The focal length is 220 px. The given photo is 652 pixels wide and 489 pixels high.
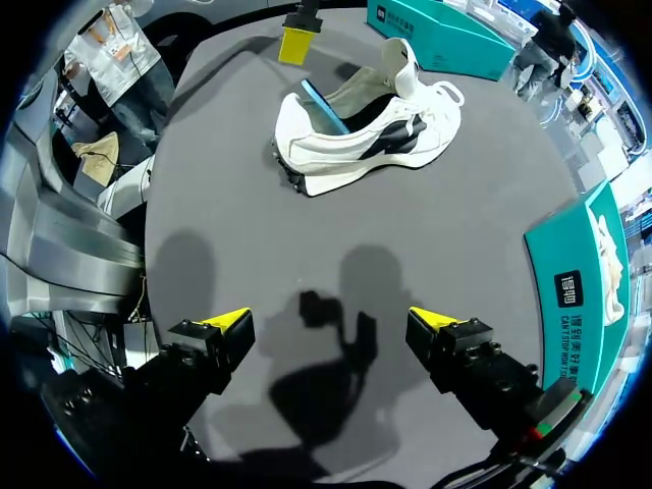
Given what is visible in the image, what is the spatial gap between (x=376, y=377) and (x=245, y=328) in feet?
0.641

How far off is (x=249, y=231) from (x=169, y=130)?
337mm

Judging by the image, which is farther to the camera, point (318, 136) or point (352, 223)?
point (352, 223)

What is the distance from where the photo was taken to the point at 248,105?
1.086 feet

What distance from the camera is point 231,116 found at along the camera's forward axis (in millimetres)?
325

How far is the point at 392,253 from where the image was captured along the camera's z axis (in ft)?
0.828

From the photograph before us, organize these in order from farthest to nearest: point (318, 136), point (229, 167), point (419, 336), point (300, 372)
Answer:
point (229, 167) > point (300, 372) > point (318, 136) > point (419, 336)

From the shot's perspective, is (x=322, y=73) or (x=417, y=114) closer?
(x=417, y=114)

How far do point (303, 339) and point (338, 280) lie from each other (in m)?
0.082

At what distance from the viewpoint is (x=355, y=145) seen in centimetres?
20.5

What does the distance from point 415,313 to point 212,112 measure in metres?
0.463

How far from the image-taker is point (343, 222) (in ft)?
0.868

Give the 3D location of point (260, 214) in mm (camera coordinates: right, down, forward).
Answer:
(-92, -27, 271)

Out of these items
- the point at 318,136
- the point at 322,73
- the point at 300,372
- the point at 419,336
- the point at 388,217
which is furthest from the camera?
the point at 322,73

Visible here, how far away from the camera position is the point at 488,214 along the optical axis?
26.1 cm

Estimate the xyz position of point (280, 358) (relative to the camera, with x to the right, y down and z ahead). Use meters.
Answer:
(-0.059, 0.146, 0.221)

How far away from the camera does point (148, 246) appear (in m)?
0.263

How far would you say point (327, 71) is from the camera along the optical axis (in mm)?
353

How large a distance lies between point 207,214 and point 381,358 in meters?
0.299

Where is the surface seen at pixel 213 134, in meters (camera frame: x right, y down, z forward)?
(-0.210, -0.179, 0.315)

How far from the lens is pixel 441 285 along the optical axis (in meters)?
0.239

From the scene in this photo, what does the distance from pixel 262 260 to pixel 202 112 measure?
34.9 centimetres

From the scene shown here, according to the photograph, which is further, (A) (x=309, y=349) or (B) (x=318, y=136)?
(A) (x=309, y=349)
